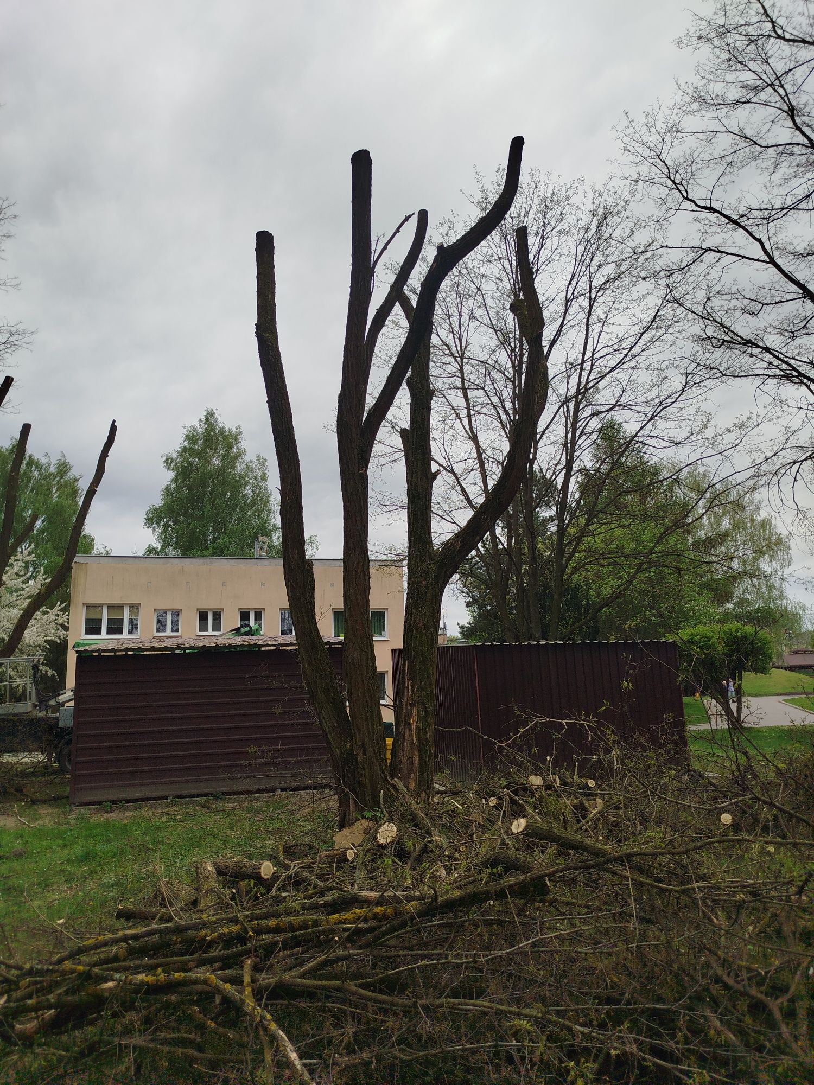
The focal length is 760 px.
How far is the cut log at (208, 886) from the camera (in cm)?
455.9
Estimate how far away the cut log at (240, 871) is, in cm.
459.4
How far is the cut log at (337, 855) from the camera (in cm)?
482.4
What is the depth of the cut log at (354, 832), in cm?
573.4
